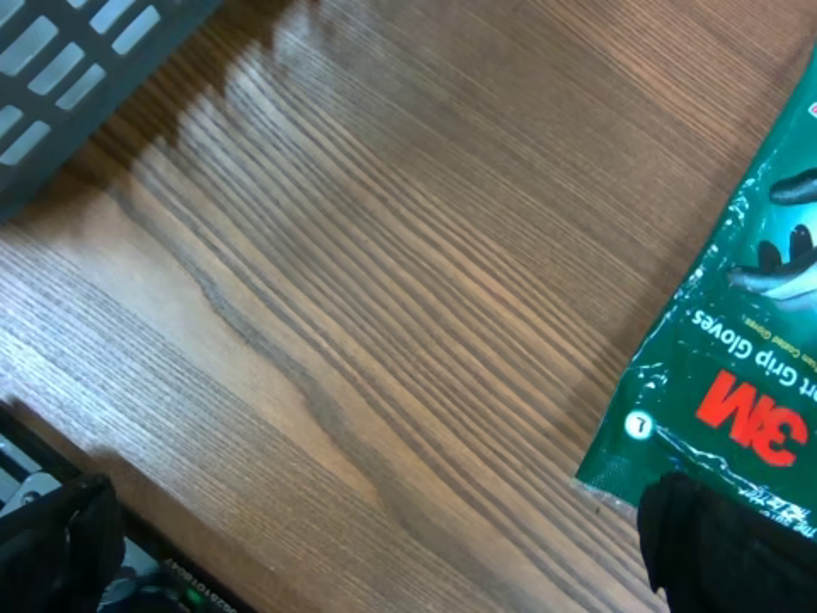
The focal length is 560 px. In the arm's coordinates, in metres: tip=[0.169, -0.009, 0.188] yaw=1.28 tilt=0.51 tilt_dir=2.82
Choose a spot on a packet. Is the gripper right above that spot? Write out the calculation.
Packet: at (765, 389)
Going straight down, the gripper lands at: (380, 390)
Offset right in the image ≈ 0.200 m
Offset up in the image ≈ 0.004 m
Image right, in the arm's axes = (cos(yaw), sin(yaw)) = (cos(1.28), sin(1.28)) = (0.287, 0.958)
Image up, in the arm's axes = (-sin(yaw), cos(yaw)) = (-0.958, 0.287)
Move = offset right × image right + offset up × image up = 0.200 × (0.287, 0.958) + 0.004 × (-0.958, 0.287) = (0.054, 0.193) m
Target = tip + move = (0.169, -0.009) + (0.054, 0.193) = (0.223, 0.184) m
Distance to move = √(0.054² + 0.193²) = 0.200 m
Lined up (within 0.02 m)? 0.200 ≥ 0.02, so no
